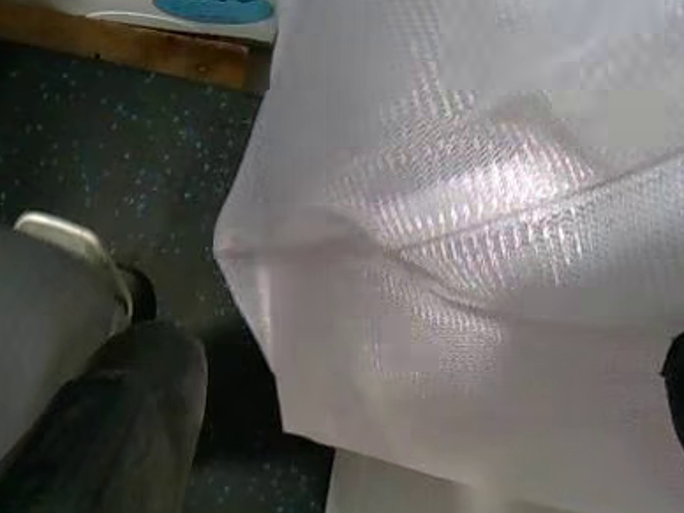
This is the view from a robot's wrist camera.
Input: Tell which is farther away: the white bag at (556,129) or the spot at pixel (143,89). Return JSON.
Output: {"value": "spot at pixel (143,89)"}
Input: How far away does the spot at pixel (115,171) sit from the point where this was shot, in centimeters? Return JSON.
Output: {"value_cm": 59.8}
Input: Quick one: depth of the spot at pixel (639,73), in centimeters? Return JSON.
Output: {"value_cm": 8.6}
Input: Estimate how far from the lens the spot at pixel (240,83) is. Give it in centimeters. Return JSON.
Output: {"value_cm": 68.2}
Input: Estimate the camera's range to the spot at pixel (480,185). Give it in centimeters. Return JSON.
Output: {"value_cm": 10.8}
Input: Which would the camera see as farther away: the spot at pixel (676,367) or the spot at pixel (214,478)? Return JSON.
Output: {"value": "spot at pixel (214,478)"}
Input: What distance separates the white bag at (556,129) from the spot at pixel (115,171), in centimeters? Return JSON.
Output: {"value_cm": 54.8}
